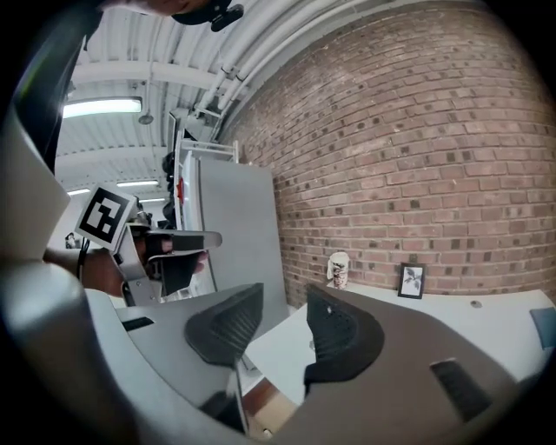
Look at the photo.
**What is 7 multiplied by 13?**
91

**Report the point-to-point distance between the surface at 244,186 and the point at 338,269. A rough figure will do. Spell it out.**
sixty-eight centimetres

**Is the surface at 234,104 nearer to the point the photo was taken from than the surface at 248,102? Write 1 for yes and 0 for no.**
0

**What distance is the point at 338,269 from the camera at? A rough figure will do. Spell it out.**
fifty-seven centimetres

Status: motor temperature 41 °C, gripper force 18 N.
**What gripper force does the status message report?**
18 N

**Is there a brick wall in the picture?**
Yes, there is a brick wall.

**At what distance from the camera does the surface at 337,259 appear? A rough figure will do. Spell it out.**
fifty-eight centimetres

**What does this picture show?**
A fisheye view past dark gripper fingers shows a white surface with a small framed picture against a brick wall, and a hand holding another device with a black-and-white square marker on the left.

